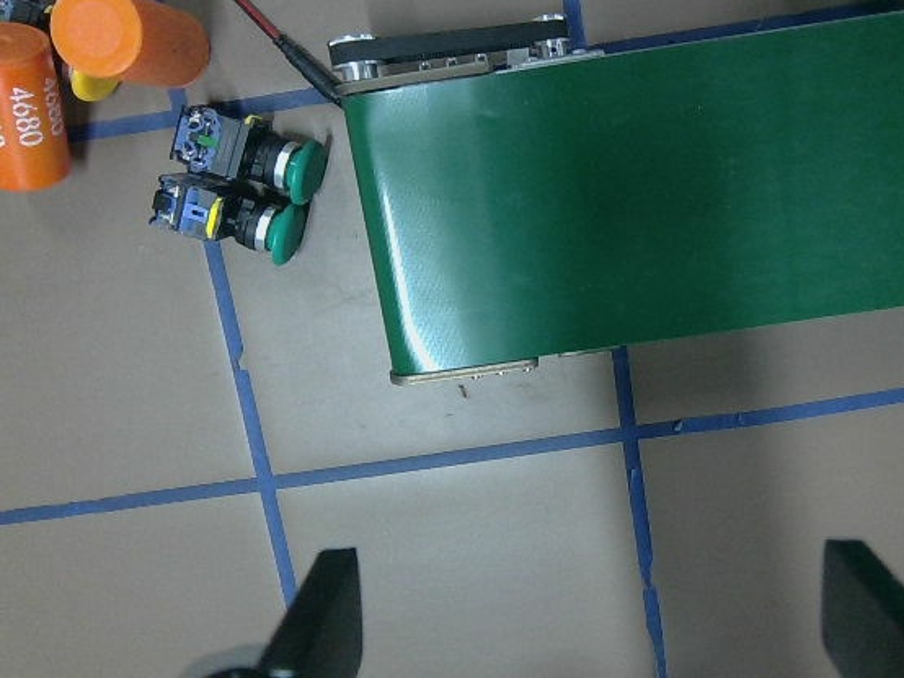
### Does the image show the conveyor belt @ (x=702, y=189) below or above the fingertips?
above

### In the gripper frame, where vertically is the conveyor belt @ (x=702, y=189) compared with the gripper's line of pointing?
8.4 centimetres up

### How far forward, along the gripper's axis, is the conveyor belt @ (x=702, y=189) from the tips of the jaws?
23.8 centimetres

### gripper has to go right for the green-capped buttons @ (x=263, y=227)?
no

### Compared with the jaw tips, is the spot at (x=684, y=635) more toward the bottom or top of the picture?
bottom

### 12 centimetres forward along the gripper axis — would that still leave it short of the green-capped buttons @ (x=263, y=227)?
yes

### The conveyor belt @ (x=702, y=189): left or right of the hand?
right

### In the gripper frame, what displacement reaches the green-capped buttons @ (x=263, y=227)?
16.4 centimetres left, 6.4 centimetres up and 28.3 centimetres forward

